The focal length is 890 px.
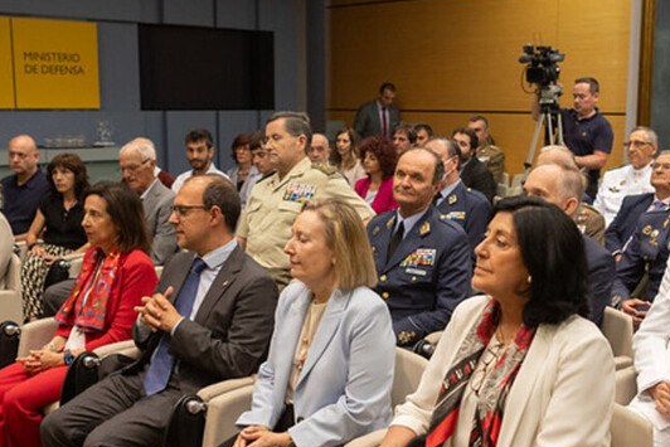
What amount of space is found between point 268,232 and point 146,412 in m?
1.73

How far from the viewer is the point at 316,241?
251 cm

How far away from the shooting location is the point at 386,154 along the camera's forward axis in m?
5.75

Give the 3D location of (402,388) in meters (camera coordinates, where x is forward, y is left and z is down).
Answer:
(2.61, -0.20, 0.49)

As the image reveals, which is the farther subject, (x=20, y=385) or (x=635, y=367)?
(x=20, y=385)

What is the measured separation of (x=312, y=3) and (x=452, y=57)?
2.37 metres

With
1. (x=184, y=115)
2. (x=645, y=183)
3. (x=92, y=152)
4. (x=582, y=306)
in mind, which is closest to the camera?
(x=582, y=306)

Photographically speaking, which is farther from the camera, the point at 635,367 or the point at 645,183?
the point at 645,183

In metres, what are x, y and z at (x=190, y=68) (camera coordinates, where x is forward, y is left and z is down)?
(10.01, 1.59, -1.71)

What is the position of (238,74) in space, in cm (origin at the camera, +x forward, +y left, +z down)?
(1054, 112, -173)

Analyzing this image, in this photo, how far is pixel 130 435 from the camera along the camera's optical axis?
275cm

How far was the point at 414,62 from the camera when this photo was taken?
1003 cm

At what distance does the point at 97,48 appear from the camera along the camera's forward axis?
359 inches

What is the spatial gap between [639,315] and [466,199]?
1.21 m

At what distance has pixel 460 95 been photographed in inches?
376

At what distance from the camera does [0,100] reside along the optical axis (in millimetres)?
8427

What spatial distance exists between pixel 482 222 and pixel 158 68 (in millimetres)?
6296

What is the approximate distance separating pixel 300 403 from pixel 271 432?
11cm

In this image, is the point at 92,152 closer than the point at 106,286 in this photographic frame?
No

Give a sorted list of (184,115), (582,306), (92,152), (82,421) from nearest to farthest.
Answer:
(582,306), (82,421), (92,152), (184,115)

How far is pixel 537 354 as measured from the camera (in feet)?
6.57

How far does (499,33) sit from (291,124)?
509 cm

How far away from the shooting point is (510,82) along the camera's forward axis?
29.8 ft
